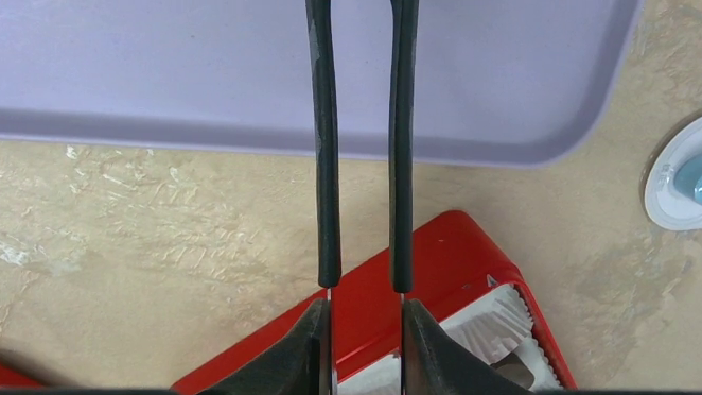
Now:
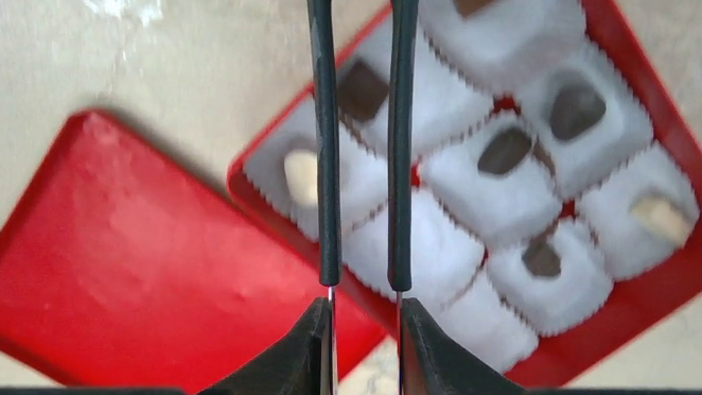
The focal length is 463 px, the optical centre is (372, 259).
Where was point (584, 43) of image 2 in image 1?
[527, 335]
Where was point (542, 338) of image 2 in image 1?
out of view
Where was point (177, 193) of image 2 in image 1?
out of view
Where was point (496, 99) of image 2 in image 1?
hidden
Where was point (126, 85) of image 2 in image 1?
[22, 329]
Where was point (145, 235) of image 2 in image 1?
out of view
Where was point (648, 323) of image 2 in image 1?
out of view
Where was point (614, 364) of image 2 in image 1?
out of view
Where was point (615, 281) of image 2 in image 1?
out of view
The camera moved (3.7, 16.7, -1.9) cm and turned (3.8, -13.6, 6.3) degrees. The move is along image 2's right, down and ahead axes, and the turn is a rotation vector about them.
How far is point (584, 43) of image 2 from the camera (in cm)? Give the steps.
Match in image 1: (527, 335)
Lens distortion: small
With the camera's turn undone = (527, 335) rotated by (-3.8, 13.6, -6.3) degrees = (676, 352)
Shift in y = 352 - 43 = 309 px
Pixels from centre = 352 - 259 = 93 px
Depth = (focal length · move down - pixels from centre · move ahead) / shift = (463 · 16.7 - 93 · (-1.9)) / 309 = (7732.1 - (-176.7)) / 309 = 7908.8 / 309 = 25.6 cm
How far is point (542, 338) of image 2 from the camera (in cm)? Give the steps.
Match in image 1: out of view, so can't triangulate
Estimated depth ≈ 34.9 cm
